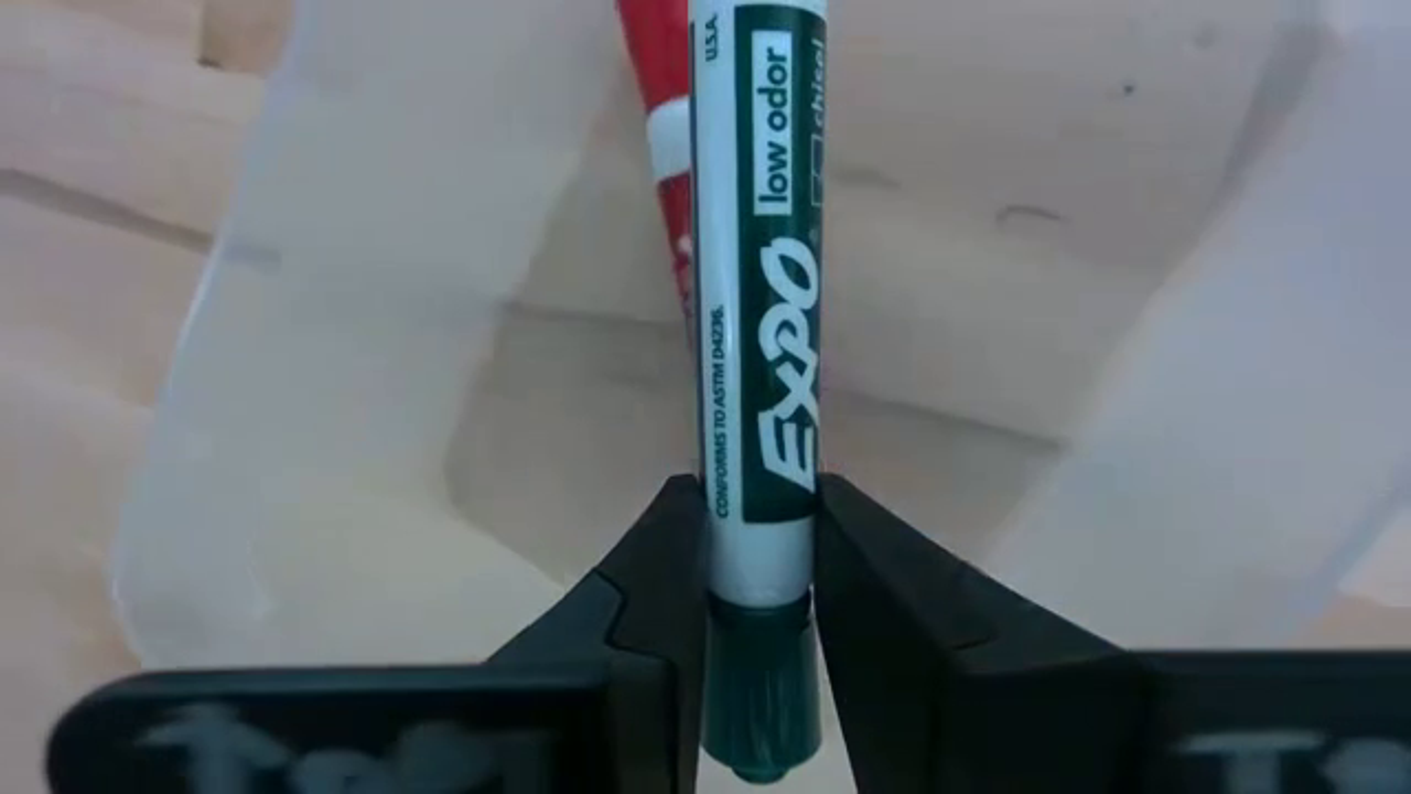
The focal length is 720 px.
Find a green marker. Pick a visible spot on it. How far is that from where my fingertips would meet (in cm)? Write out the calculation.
Where the fingertips would meet: at (771, 516), depth: about 10.9 cm
Green marker: at (757, 40), depth: about 8.2 cm
Ahead = object depth - fingertip depth = 8.2 - 10.9 = -2.7 cm
Right of the fingertips: about -0.4 cm
Down from the fingertips: about -5.9 cm
Total distance = sqrt(ahead^2 + right^2 + down^2) = sqrt((-2.7)^2 + (-0.4)^2 + (-5.9)^2) = 6.5 cm
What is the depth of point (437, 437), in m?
0.167
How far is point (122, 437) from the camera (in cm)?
19.2
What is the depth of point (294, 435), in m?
0.177
